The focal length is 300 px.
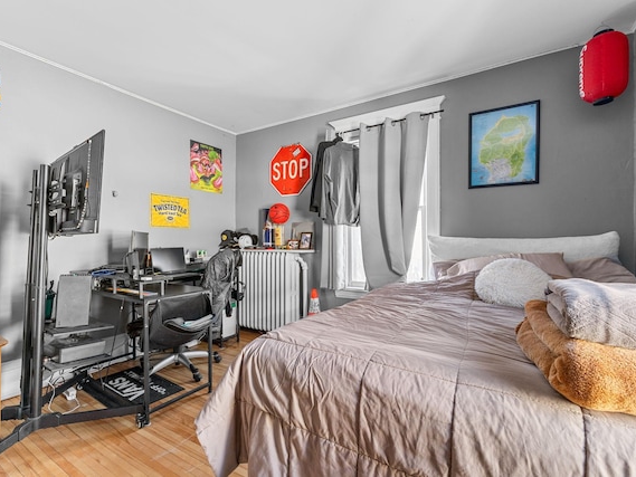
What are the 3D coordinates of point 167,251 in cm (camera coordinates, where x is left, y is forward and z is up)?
(141, 283, -13)

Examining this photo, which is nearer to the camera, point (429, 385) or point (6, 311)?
point (429, 385)

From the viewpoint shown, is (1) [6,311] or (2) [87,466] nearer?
(2) [87,466]

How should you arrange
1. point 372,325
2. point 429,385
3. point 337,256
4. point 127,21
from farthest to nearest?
point 337,256 → point 127,21 → point 372,325 → point 429,385

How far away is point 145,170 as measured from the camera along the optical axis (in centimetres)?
305

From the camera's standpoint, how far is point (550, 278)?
5.31 ft

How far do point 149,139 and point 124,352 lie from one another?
209 centimetres

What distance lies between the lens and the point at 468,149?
101 inches

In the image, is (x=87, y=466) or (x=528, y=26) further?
(x=528, y=26)

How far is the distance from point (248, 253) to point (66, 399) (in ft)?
6.42

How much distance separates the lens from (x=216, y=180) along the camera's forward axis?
12.4 ft

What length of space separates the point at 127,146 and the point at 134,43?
103 centimetres

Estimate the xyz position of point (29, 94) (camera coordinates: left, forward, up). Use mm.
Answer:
(2200, 2300, 1099)

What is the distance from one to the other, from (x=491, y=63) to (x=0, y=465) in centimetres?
402

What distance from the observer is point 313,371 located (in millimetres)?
919

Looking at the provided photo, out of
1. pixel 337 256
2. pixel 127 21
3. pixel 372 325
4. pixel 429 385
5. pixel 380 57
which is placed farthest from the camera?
pixel 337 256

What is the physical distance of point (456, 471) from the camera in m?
0.68

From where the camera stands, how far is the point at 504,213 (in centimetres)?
245

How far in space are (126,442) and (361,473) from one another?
1517 millimetres

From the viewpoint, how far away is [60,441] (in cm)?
166

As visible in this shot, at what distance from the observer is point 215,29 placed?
2.05m

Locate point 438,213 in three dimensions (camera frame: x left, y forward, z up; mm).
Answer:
(-1075, 2707, 219)

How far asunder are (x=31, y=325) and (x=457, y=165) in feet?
10.5
